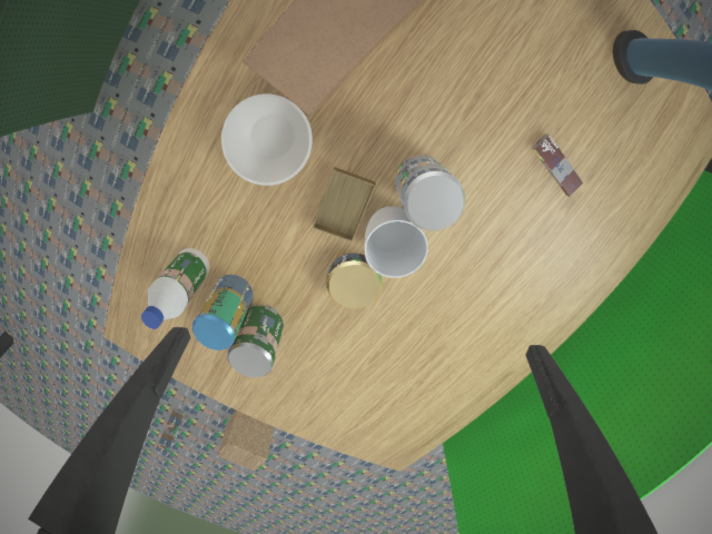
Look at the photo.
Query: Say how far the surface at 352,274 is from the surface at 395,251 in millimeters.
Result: 74
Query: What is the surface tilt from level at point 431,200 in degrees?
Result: 0
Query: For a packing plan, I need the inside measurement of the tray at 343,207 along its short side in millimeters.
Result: 58
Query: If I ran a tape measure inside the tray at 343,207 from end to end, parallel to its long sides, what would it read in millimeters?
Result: 88
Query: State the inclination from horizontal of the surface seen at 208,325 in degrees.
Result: 1
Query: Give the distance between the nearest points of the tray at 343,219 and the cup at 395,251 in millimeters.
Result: 11
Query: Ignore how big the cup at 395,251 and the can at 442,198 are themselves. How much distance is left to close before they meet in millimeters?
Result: 7
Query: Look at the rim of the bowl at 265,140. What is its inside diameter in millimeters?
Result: 113
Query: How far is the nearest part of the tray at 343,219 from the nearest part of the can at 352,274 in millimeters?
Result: 25
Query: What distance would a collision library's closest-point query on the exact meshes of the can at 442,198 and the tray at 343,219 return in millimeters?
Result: 27
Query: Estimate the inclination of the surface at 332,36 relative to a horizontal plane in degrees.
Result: 0
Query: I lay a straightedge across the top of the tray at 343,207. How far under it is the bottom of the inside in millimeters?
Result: 16
